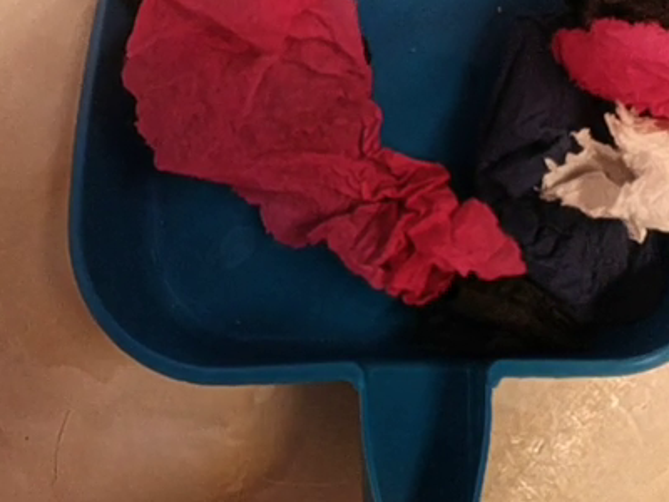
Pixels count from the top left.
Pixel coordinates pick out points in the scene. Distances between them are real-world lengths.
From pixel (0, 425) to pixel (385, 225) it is 9.6 cm.
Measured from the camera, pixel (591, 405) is 10.8 cm away.
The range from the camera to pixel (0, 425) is 11.4 cm.
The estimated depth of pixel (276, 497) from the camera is 11.0 cm.
